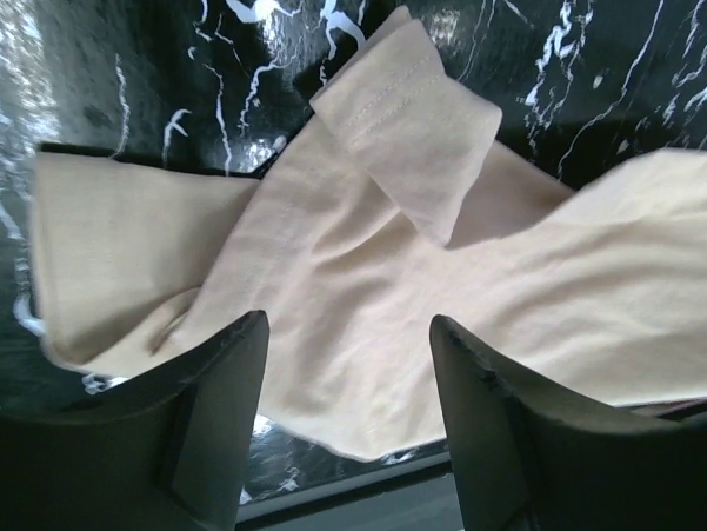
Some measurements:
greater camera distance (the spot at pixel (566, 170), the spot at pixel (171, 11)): the spot at pixel (566, 170)
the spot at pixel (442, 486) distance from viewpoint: 41.0 centimeters
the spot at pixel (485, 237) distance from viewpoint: 18.2 centimeters
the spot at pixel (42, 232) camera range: 16.8 centimeters
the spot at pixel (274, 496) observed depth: 32.7 centimeters
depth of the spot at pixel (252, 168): 18.3 centimeters
